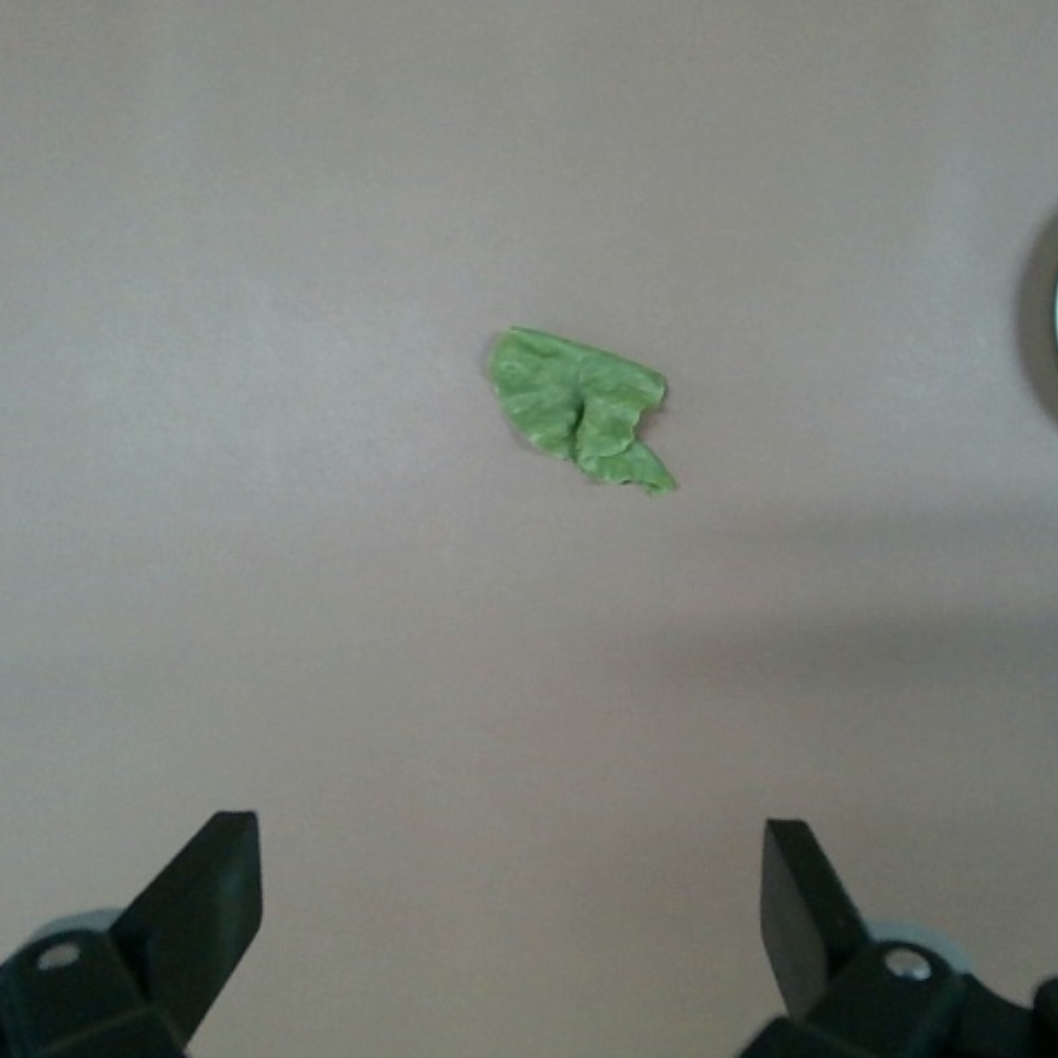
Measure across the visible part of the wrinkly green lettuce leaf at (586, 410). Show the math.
Actual span ≈ 7.5 cm
Edges: (570, 459), (606, 352)
Span in the image = √((606 − 570)² + (459 − 352)²) = 113 px
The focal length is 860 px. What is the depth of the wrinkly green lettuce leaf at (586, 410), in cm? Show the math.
Distance from the camera = focal length × actual span / span in the image = 860 × 7.5 / 113 = 57.1 cm
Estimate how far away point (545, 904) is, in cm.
61.7
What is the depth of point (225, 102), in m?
0.562
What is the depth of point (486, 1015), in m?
0.626
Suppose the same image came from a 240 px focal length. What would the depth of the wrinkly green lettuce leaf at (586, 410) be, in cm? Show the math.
Distance from the camera = focal length × actual span / span in the image = 240 × 7.5 / 113 = 15.9 cm
